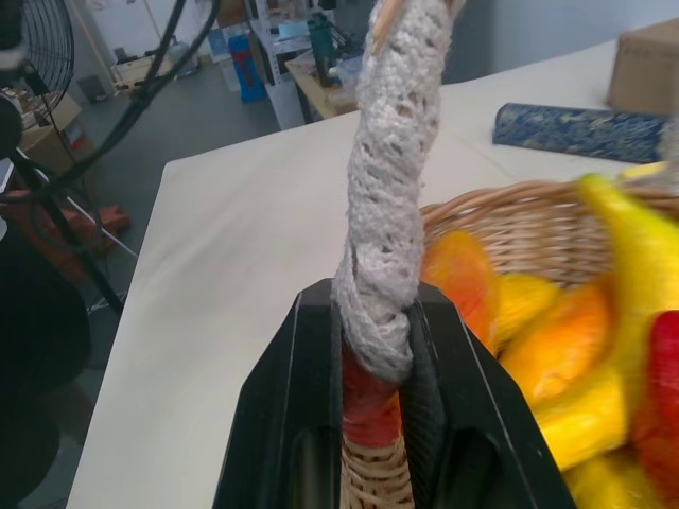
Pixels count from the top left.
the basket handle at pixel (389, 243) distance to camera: 0.072 metres
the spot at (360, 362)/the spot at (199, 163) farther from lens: the spot at (199, 163)
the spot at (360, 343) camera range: 0.073 metres
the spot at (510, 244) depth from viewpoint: 0.246 metres
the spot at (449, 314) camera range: 0.073 metres
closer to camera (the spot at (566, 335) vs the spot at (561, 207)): the spot at (566, 335)
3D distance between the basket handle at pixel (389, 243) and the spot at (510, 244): 0.197 metres
